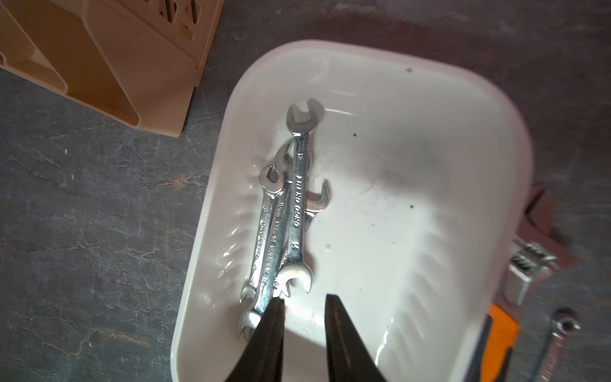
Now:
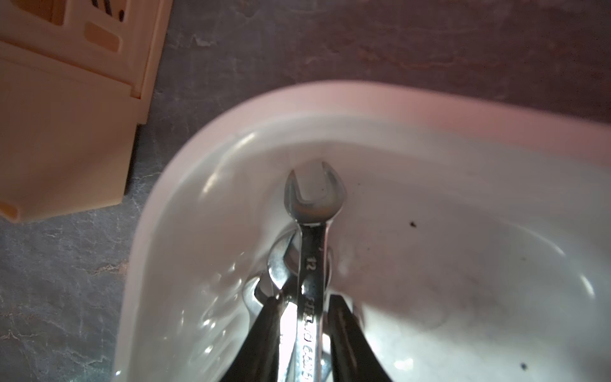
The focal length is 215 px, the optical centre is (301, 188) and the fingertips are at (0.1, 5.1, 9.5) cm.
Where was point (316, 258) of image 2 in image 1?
[303, 153]
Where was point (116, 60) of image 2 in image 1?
[190, 44]
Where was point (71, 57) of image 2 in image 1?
[172, 40]
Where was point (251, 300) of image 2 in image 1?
[264, 182]
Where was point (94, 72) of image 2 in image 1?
[180, 49]
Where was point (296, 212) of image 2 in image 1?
[293, 128]
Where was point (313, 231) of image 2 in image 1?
[302, 138]
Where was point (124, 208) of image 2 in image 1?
[179, 142]
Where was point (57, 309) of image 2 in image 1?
[121, 219]
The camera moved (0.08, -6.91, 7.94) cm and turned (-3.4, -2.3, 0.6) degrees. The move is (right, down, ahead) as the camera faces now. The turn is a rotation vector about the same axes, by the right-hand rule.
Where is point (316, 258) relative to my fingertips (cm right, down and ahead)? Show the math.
Match in image 1: (303, 153)
Lens distortion: small
Corrected for the turn = (303, 153) rotated by (3.4, 2.3, -0.6) degrees = (311, 140)
Shift in y = 140 - 258 = -118 px
Pixels from centre = 140 - 188 = -48 px
Depth = (focal length * move down - pixels from centre * move ahead) / shift = (215 * (-6.91) - (-48) * 7.94) / (-118) = (-1485.65 - (-381.12)) / (-118) = -1104.53 / (-118) = 9.4 cm
Right of the camera ≈ 0.6 cm
Down from the camera ≈ 2.9 cm
Offset = (right, down, depth) - fingertips = (0.6, 2.9, 9.4) - (0.1, 5.1, 9.5) = (0.5, -2.2, -0.1) cm
Between the fingers? no
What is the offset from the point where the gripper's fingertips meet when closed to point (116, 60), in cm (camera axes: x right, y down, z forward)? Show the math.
Match in image 1: (190, 44)
Lens distortion: small
Corrected for the turn = (190, 44) rotated by (3.4, 2.3, -0.6) degrees = (195, 29)
Shift in x = 195 - 116 = 79 px
Pixels from centre = 195 - 301 = -106 px
Depth = (focal length * move right - pixels from centre * move ahead) / shift = (215 * 0.08 - (-106) * 7.94) / 79 = (17.2 - (-841.64)) / 79 = 858.84 / 79 = 10.9 cm
Right of the camera ≈ -9.4 cm
Down from the camera ≈ -6.1 cm
Offset = (right, down, depth) - fingertips = (-9.4, -6.1, 10.9) - (0.1, 5.1, 9.5) = (-9.5, -11.2, 1.4) cm
Between the fingers? no
